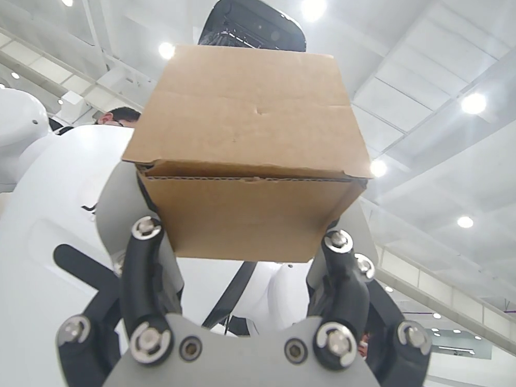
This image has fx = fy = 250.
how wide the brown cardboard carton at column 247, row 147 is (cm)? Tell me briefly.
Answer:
For the brown cardboard carton at column 247, row 147, the width is 8.1cm.
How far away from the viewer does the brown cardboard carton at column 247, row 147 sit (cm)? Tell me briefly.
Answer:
The range from the camera to the brown cardboard carton at column 247, row 147 is 8.3cm.
